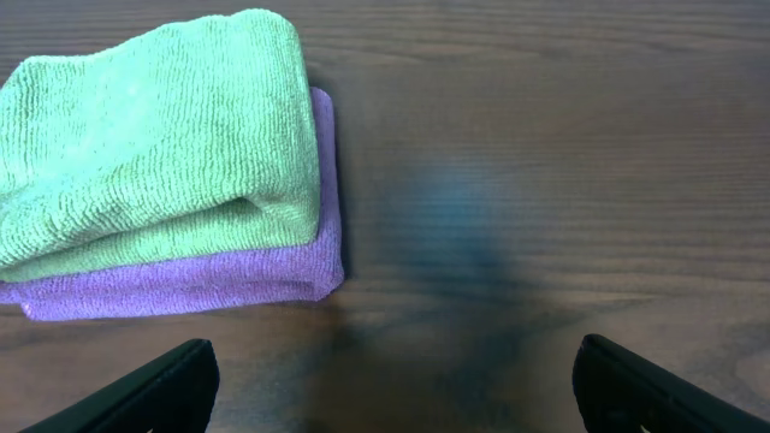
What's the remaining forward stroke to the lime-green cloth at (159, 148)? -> Roughly 2.4 inches ahead of the tips.
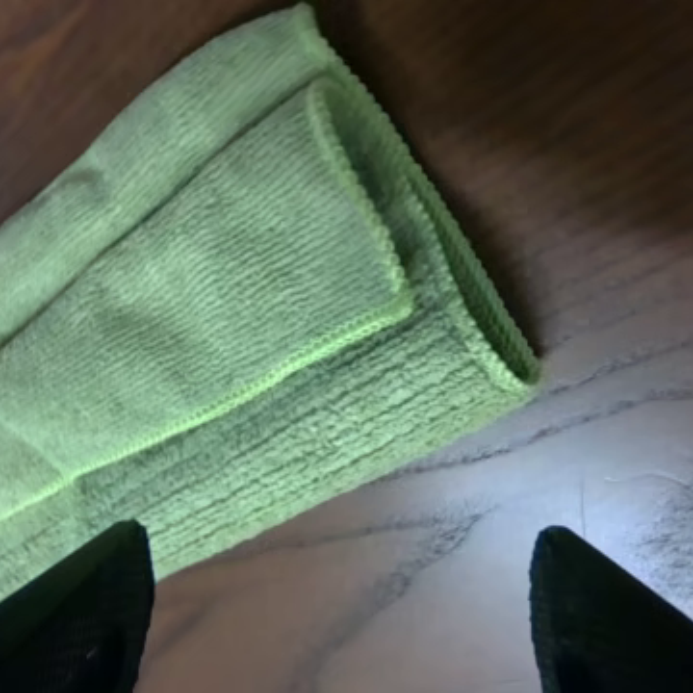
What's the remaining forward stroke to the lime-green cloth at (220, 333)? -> Roughly 2.9 inches ahead of the tips.
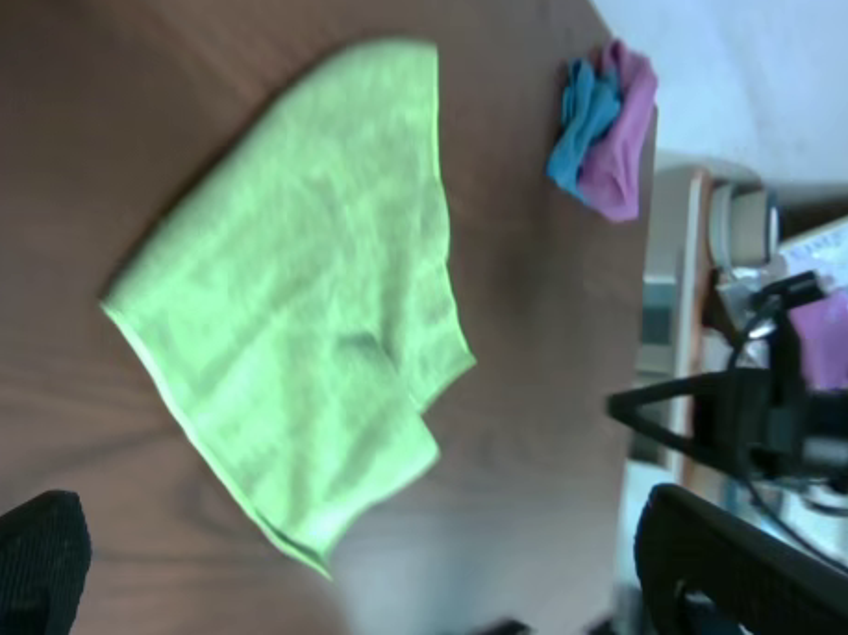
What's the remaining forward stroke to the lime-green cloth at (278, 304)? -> Roughly 10.2 inches ahead of the tips.
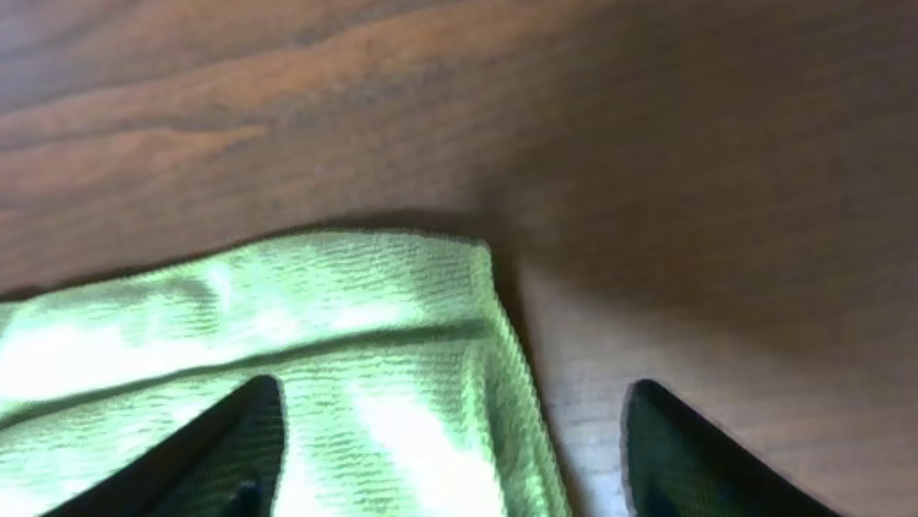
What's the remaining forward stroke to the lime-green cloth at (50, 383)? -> Roughly 2.1 inches ahead of the tips.
